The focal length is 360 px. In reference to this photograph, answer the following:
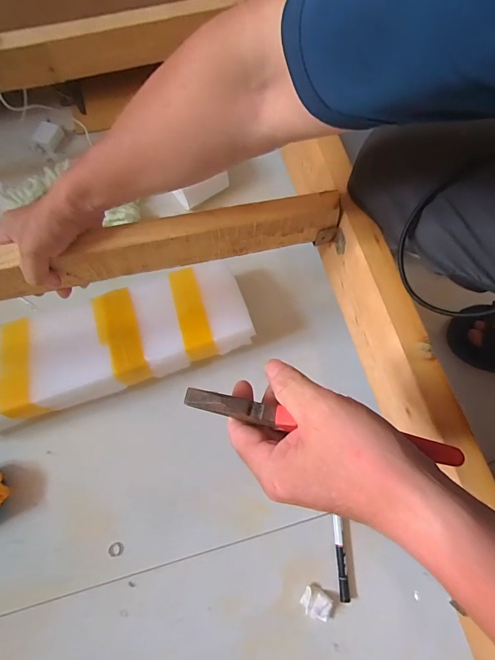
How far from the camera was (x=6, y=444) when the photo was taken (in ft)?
1.975

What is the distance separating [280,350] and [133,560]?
0.429 m

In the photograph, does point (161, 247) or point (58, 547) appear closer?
point (161, 247)

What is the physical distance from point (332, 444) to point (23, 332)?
59.2cm

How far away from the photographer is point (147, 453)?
0.640 meters

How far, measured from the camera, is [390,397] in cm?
47.3

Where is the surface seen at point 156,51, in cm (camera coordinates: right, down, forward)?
(-15.9, -48.4, 61.9)

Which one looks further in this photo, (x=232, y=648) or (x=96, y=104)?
(x=96, y=104)

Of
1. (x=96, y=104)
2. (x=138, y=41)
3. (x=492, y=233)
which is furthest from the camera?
(x=96, y=104)

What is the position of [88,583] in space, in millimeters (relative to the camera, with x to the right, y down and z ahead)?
(-249, 397, 556)

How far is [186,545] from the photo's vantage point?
0.577 meters

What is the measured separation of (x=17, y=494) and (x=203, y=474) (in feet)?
1.003

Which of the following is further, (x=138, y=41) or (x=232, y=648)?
(x=138, y=41)

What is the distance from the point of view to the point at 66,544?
1.858 ft

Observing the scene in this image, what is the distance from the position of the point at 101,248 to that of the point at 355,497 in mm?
370

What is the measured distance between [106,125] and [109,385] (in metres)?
0.644

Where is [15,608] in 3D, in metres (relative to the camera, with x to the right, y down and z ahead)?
(-0.354, 0.424, 0.541)

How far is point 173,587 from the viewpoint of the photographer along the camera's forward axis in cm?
55.3

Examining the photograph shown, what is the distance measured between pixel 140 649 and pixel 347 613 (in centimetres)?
31.5

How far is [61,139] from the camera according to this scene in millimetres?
811

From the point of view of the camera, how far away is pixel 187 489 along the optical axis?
24.36 inches

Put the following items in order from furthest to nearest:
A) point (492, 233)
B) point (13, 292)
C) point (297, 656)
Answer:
point (297, 656)
point (13, 292)
point (492, 233)

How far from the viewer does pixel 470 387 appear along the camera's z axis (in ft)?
2.492
